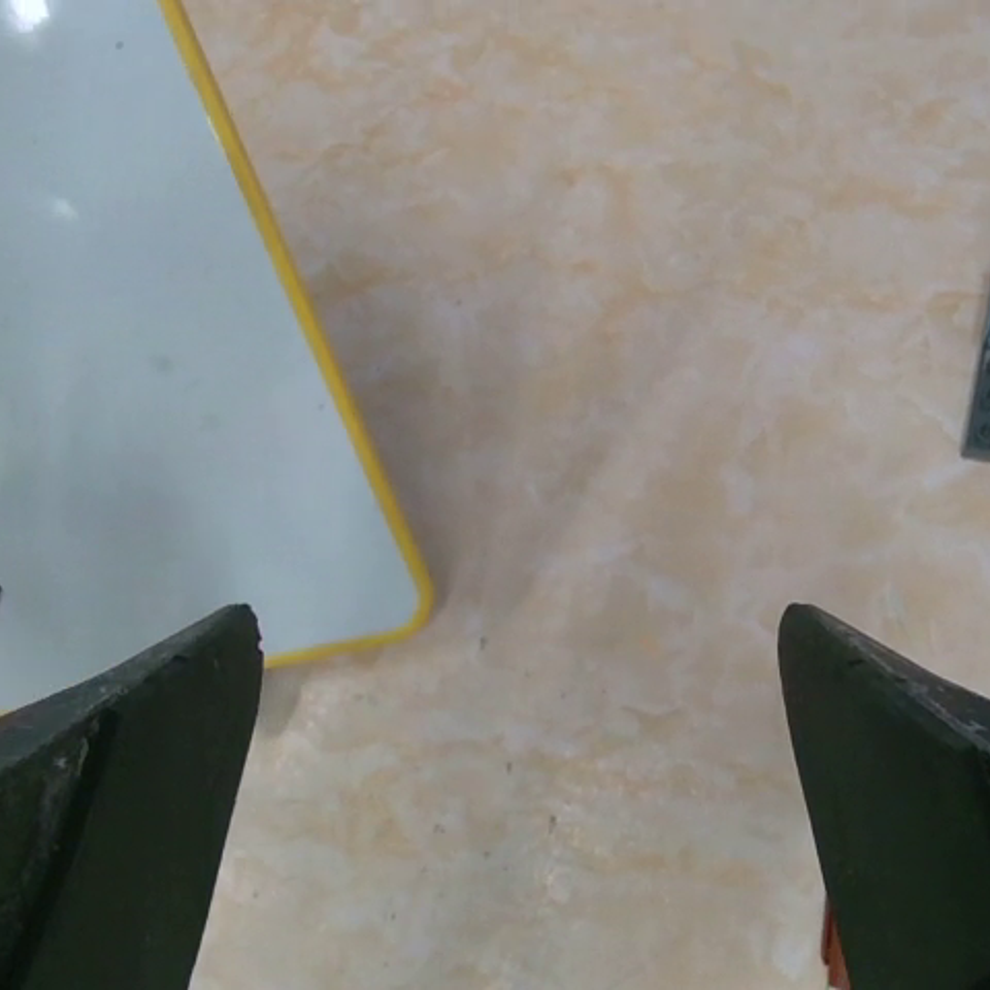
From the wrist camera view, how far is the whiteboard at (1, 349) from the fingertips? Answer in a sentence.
The distance separating the whiteboard from the fingertips is 28.5 cm.
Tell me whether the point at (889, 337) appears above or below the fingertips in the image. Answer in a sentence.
In the image, the point at (889, 337) is above the fingertips.
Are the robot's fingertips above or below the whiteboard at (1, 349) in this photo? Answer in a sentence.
In the photo, the robot's fingertips are below the whiteboard at (1, 349).
